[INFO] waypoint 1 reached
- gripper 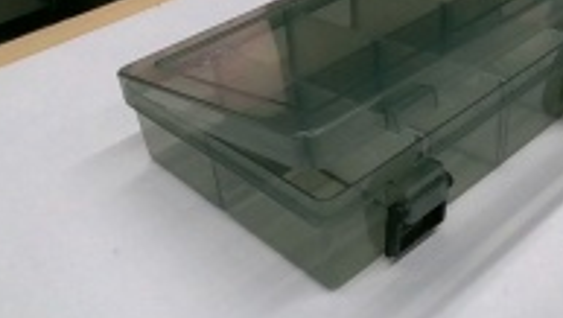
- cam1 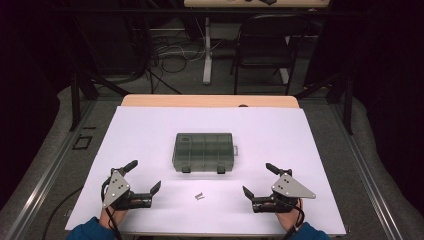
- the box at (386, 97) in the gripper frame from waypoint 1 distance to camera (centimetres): 19.9
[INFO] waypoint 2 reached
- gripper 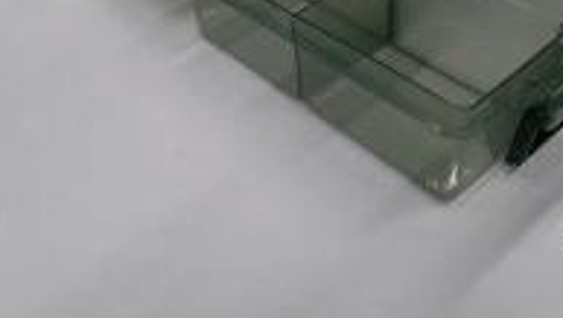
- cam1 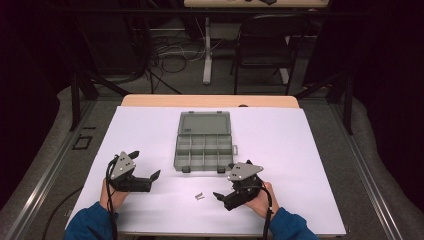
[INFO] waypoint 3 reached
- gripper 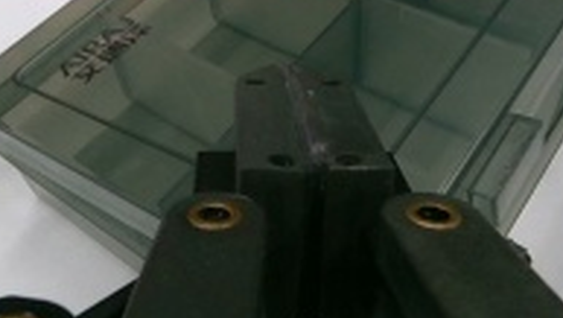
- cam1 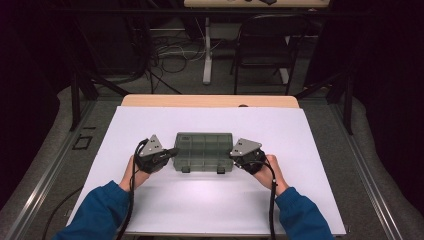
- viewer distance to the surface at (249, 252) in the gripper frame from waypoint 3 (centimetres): 7.0
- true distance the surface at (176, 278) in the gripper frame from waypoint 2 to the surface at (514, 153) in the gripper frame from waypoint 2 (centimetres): 10.7
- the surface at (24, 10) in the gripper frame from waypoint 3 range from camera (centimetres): 25.9
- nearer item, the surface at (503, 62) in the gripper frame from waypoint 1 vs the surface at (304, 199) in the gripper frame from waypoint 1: surface at (304, 199) in the gripper frame from waypoint 1
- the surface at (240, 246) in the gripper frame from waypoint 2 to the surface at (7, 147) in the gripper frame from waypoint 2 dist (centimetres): 10.0
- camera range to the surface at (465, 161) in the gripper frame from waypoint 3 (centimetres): 12.1
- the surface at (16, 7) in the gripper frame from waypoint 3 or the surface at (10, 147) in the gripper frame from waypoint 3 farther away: surface at (16, 7) in the gripper frame from waypoint 3
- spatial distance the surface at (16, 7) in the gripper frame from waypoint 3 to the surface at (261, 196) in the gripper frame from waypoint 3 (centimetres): 21.9
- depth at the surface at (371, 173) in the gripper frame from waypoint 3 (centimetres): 8.4
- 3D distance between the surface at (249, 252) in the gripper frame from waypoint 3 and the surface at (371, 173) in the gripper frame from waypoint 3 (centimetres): 2.2
